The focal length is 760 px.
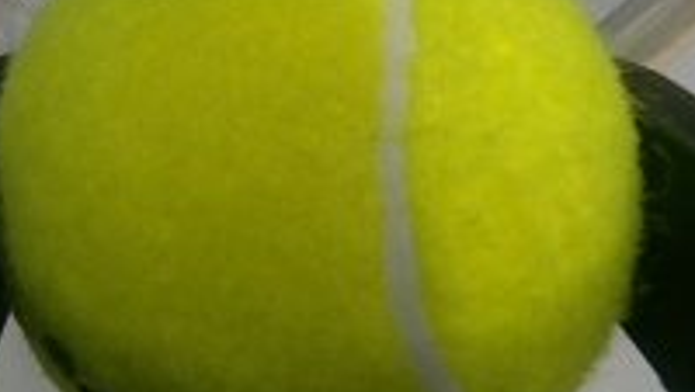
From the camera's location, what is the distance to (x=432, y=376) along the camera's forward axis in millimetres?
65

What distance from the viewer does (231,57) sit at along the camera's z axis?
0.064 m

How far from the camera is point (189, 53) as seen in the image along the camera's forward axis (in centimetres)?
6.4

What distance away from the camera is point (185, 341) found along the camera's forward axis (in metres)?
0.063

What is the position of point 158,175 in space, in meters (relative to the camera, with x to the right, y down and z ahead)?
(-0.016, -0.002, 0.063)

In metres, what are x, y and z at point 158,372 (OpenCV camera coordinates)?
(-0.016, 0.015, 0.065)

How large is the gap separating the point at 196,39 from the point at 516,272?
0.034 metres

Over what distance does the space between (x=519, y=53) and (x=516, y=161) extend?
1.0cm

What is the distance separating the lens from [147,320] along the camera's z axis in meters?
0.064

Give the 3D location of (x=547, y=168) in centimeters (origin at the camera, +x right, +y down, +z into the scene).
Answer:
(1.7, -0.3, 7.0)

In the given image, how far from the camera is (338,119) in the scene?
0.063 meters

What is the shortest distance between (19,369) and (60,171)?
26.5 centimetres

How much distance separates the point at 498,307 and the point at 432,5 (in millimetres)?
26

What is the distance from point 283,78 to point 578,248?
0.102 feet

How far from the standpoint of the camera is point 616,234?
77 mm

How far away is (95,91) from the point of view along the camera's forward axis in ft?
0.215

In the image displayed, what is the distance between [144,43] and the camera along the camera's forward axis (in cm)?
6.5

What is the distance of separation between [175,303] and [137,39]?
24 mm
